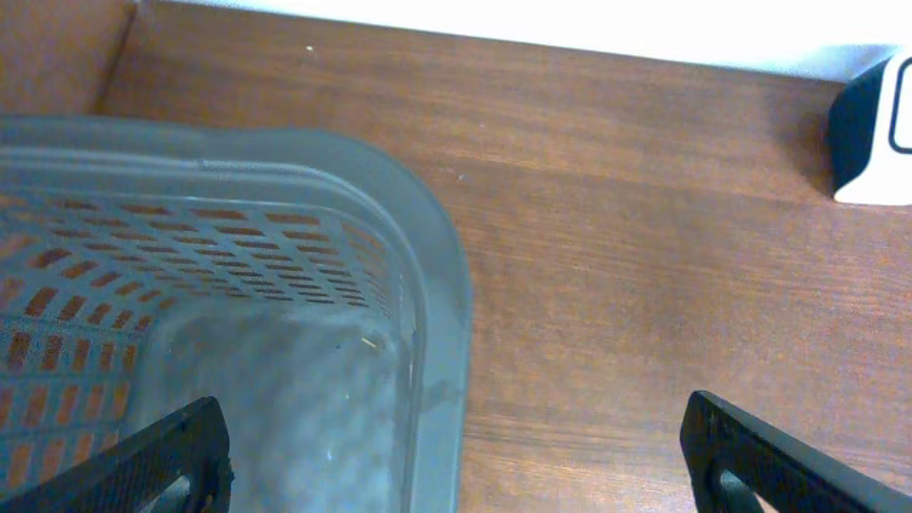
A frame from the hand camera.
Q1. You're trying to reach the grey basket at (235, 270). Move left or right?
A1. left

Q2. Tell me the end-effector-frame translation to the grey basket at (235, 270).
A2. left 15.5 centimeters, down 7.8 centimeters, forward 21.5 centimeters

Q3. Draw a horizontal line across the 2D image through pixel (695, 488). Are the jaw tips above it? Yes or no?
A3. yes

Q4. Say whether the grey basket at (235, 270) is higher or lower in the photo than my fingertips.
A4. higher

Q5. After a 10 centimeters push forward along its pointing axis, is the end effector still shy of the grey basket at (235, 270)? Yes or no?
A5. yes

